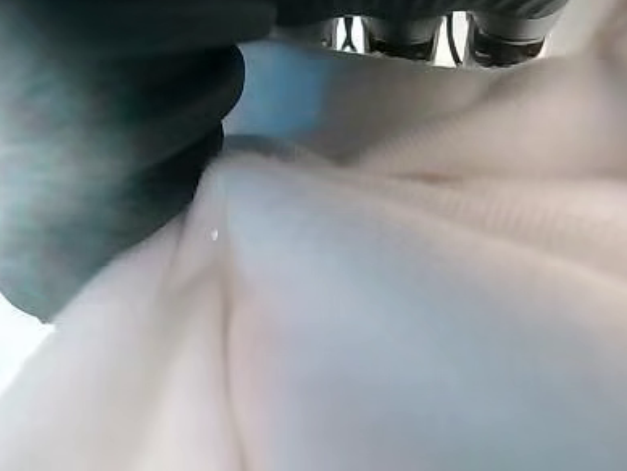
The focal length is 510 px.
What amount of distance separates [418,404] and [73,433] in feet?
0.124

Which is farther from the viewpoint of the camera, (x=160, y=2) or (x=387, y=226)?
(x=387, y=226)

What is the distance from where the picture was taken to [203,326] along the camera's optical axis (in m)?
0.065

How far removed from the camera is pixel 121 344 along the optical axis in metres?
0.060

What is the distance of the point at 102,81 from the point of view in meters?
0.048

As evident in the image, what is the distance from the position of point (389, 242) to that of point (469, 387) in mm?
20

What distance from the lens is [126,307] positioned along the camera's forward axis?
0.204ft

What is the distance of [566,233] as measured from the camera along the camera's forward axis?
64 millimetres

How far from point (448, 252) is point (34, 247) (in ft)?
0.160

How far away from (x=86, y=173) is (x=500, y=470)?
54 mm

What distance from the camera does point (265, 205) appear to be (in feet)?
0.232

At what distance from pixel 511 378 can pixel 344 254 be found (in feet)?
0.082

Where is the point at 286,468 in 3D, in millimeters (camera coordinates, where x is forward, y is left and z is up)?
(59, 3, -28)

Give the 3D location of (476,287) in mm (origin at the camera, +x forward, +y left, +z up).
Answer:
(61, -20, -6)

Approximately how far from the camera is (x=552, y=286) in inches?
2.35

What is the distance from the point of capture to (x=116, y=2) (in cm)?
4.3

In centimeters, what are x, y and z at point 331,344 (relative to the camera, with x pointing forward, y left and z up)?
(6.2, -0.2, -1.4)

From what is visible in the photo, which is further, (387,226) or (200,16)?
(387,226)

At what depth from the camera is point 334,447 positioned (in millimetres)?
59

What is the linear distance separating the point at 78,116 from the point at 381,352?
41 mm
